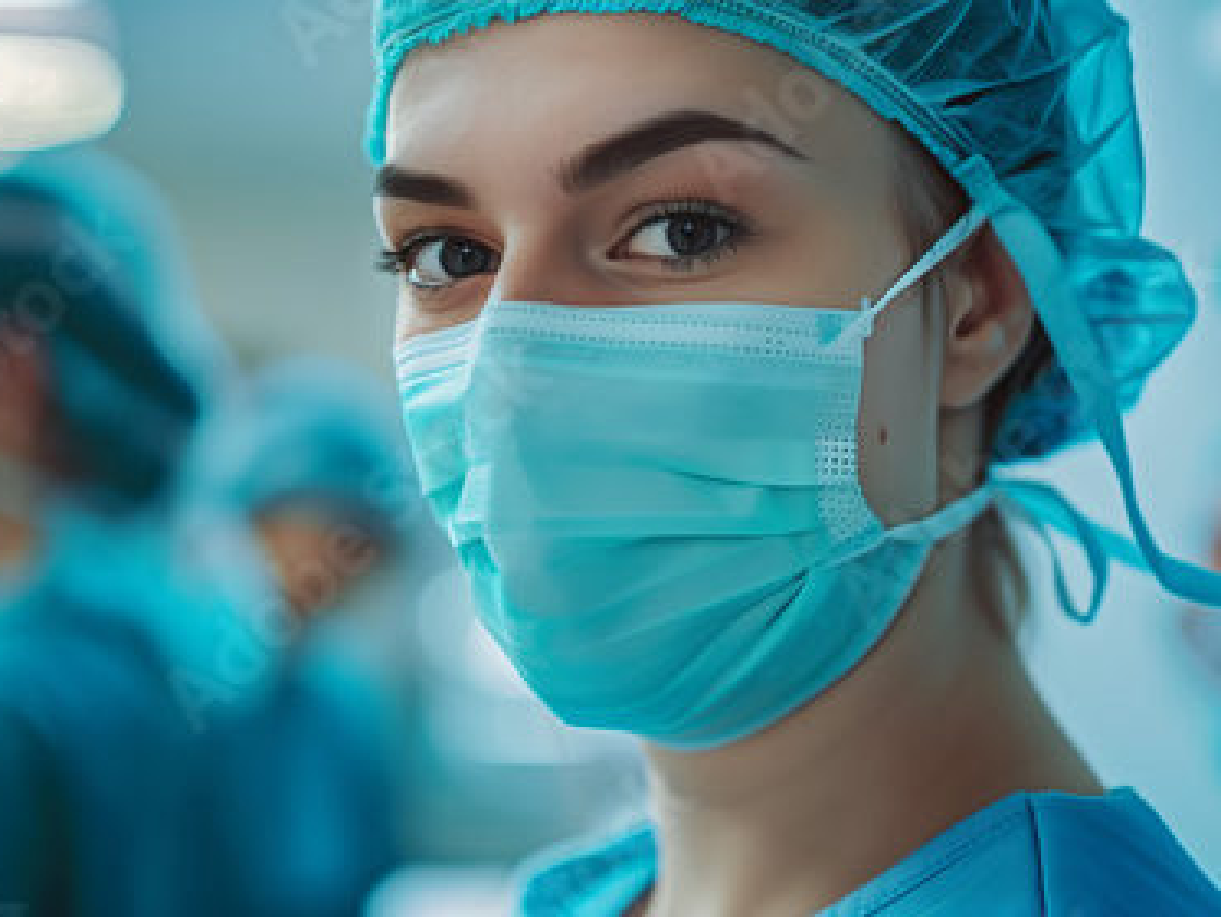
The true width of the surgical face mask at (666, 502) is 6.4 inches.
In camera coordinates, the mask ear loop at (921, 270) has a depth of 24.3 inches.
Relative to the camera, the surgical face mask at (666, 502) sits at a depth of 24.4 inches.
